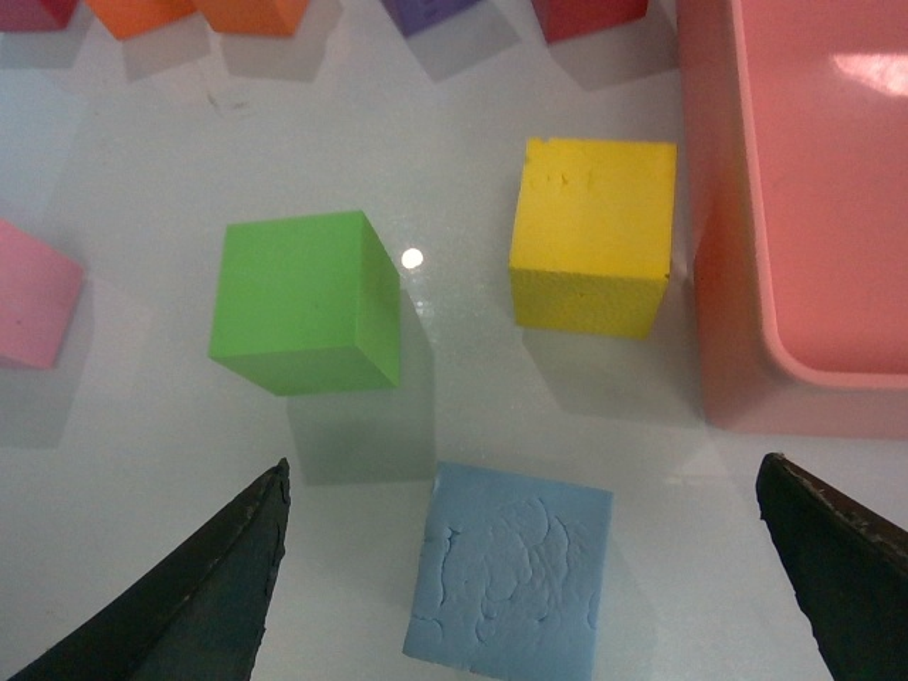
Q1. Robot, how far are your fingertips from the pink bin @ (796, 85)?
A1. 30.8 cm

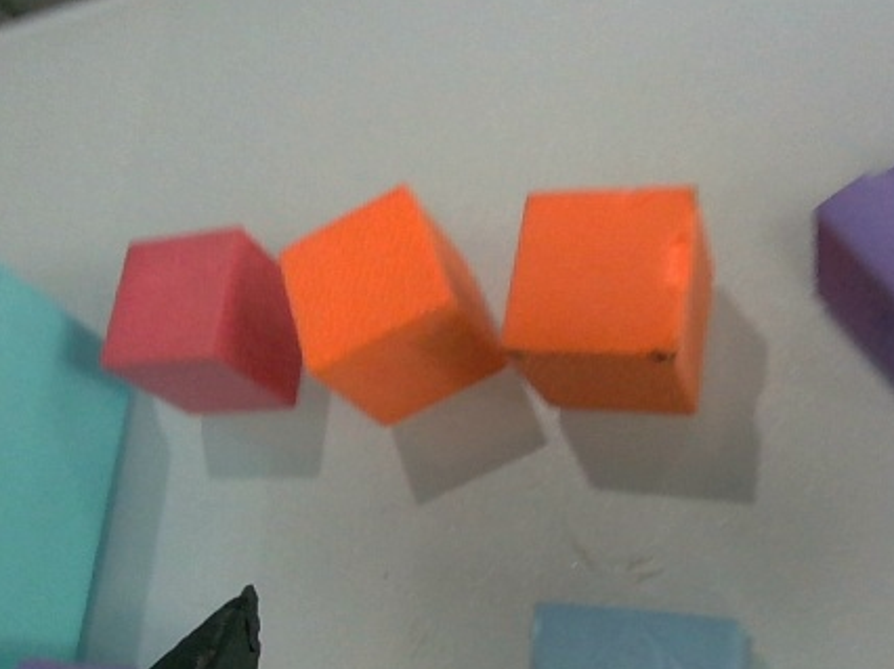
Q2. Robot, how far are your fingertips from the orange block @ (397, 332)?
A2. 21.3 cm

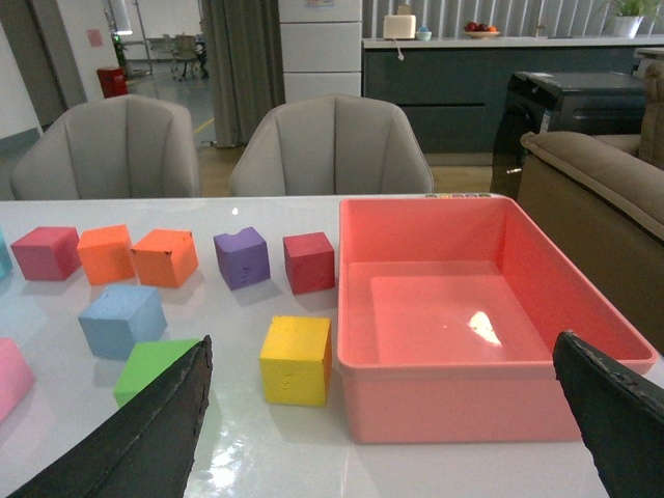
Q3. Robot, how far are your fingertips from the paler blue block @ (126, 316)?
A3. 40.3 cm

